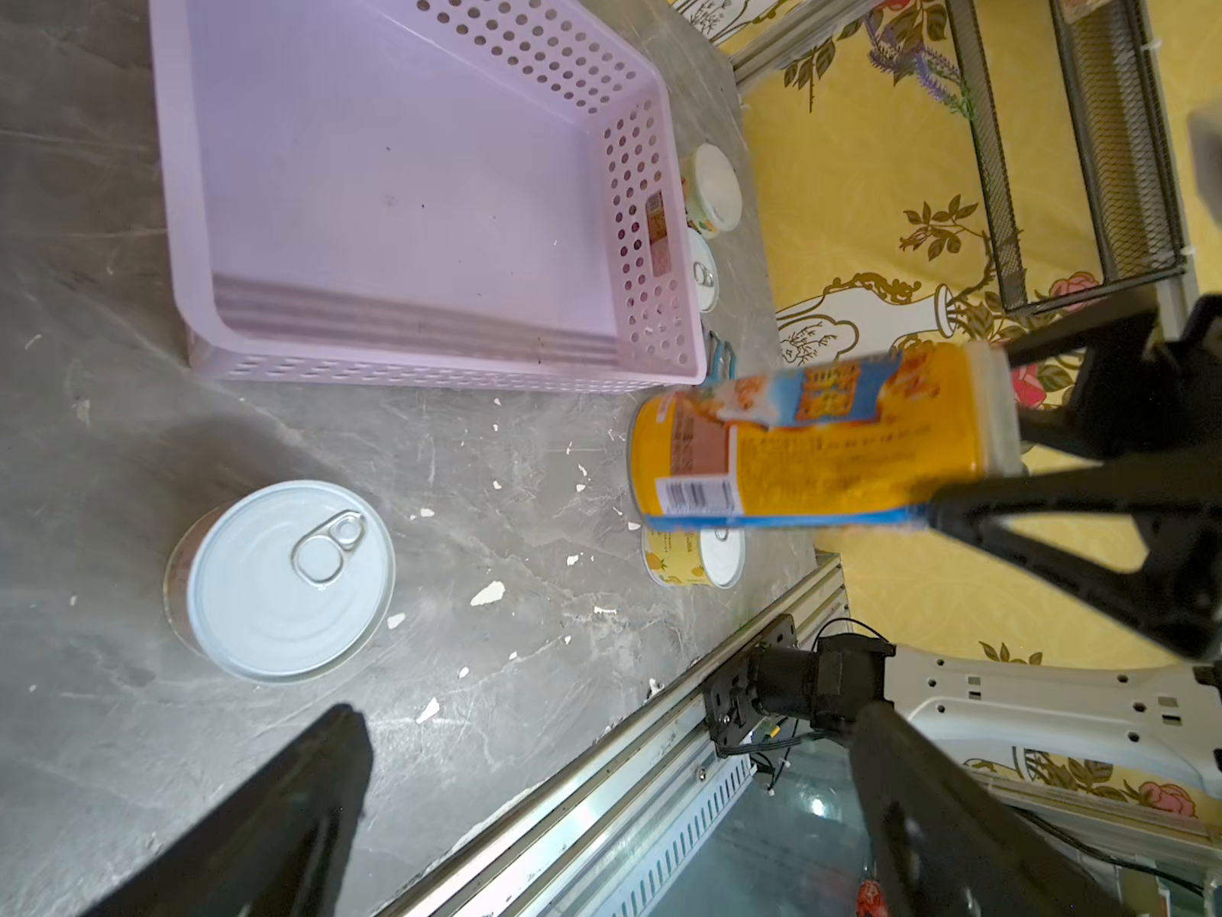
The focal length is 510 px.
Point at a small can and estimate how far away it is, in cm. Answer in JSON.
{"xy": [280, 571], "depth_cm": 20.4}
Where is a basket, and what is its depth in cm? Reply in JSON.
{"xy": [423, 170], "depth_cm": 34.5}
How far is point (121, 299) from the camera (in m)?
0.223
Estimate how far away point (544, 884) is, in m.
0.339
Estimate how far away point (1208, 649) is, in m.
0.148
